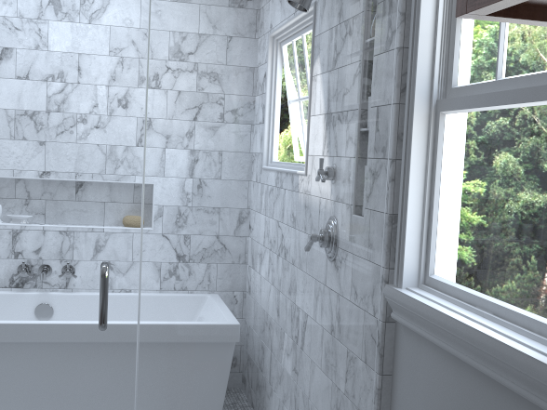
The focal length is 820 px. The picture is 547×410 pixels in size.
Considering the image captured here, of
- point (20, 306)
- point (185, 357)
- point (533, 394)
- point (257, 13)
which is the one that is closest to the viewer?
point (533, 394)

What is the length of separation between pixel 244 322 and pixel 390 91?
2.16 m

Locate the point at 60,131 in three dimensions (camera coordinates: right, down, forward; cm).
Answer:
(-164, -57, 649)

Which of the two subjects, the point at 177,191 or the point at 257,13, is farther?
the point at 257,13

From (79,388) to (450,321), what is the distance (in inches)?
147

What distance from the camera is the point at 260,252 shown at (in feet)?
21.0

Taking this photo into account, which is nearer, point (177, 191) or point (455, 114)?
point (455, 114)

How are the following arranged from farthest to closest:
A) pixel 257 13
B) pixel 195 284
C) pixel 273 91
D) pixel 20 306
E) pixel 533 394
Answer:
pixel 257 13 → pixel 273 91 → pixel 195 284 → pixel 20 306 → pixel 533 394

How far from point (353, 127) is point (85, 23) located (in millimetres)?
2588

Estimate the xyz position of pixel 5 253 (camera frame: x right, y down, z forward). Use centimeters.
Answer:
(-194, 35, 604)

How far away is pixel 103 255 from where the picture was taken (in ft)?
20.4

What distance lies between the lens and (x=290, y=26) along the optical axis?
22.6 feet

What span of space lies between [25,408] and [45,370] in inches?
9.9

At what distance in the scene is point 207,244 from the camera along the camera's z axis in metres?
6.57

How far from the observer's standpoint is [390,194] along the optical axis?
2.43 metres

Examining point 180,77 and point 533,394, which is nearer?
point 533,394

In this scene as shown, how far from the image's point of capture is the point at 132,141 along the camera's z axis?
21.8ft

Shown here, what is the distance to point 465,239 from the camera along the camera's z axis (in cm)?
1275

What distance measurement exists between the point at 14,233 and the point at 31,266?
0.90 ft

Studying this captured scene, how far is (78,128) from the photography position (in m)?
6.55

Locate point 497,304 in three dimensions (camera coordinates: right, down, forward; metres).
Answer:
(0.52, 0.23, 1.90)

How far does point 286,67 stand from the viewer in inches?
277

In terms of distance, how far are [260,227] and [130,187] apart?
107 cm
